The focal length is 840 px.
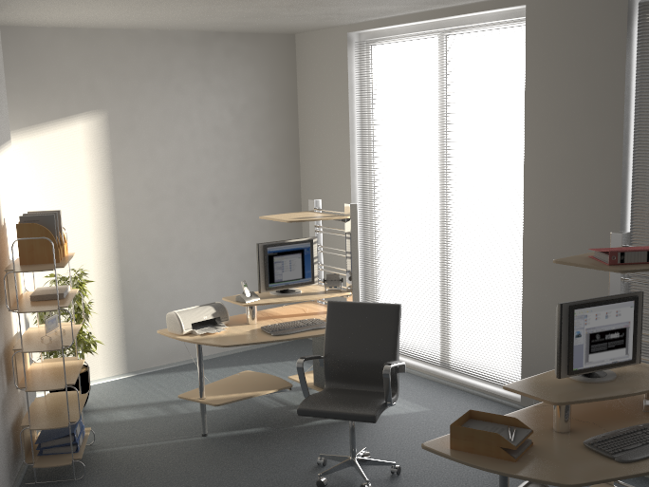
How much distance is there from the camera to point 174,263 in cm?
760

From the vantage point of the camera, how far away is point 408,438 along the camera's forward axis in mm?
5832

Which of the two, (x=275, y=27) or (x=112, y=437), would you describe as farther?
(x=275, y=27)

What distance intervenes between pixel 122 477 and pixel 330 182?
11.8ft

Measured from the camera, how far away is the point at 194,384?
7130 millimetres

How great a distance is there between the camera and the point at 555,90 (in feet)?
18.9

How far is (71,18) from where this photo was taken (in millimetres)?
6226

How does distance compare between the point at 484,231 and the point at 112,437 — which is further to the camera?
the point at 484,231

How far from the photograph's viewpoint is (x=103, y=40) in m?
7.00

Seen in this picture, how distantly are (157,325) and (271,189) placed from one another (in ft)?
5.60

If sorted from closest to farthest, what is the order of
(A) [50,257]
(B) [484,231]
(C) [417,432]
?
1. (A) [50,257]
2. (C) [417,432]
3. (B) [484,231]

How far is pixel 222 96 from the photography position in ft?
25.3

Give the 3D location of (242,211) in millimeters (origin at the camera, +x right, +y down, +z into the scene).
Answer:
(-777, -304, 7964)

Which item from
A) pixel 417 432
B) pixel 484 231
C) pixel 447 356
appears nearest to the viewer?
pixel 417 432

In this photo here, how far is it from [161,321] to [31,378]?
226 cm

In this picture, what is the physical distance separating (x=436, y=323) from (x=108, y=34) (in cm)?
365

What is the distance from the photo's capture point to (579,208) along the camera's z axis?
5723 mm

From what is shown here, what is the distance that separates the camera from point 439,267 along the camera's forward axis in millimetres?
7111

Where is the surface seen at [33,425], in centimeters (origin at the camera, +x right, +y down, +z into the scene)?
(-182, 114, 520)

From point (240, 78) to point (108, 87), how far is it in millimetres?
1290

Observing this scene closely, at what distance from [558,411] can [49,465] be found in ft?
10.3

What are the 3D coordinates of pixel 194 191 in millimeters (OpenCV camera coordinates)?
(-1177, -473, 7645)

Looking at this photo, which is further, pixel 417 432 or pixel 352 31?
pixel 352 31
